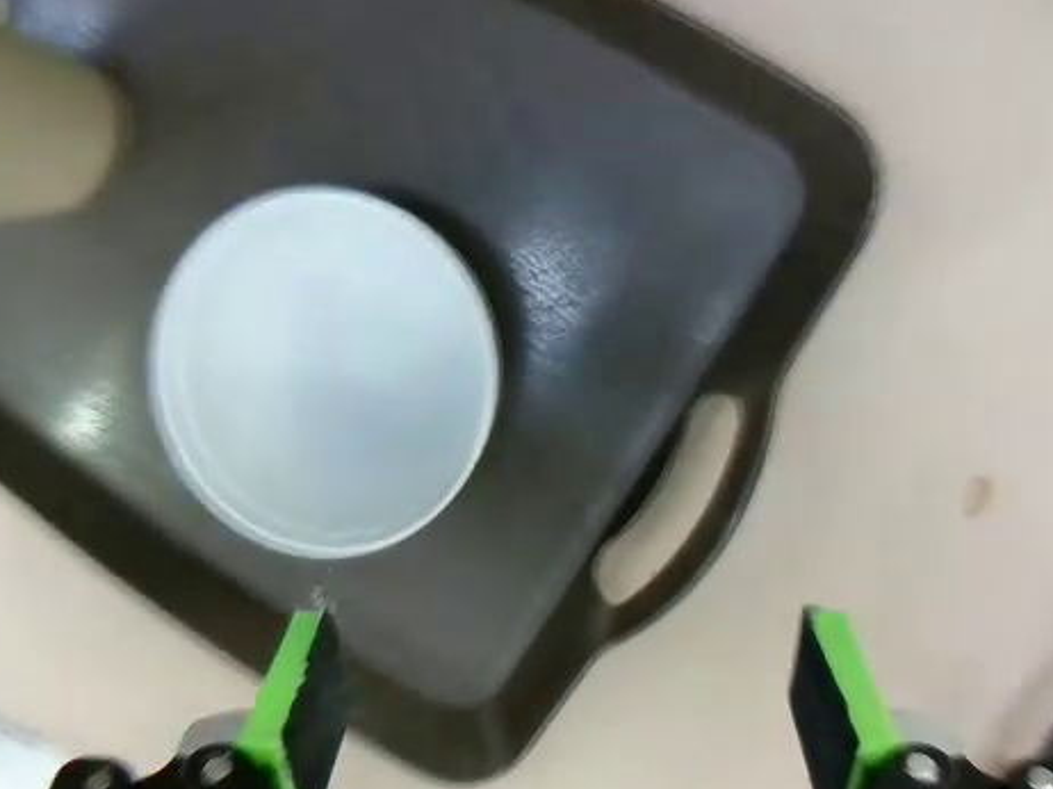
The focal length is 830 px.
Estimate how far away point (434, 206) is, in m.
0.287
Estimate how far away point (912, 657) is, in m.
0.302
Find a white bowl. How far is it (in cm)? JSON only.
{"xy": [327, 359], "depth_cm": 27.9}
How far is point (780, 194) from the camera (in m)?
0.273
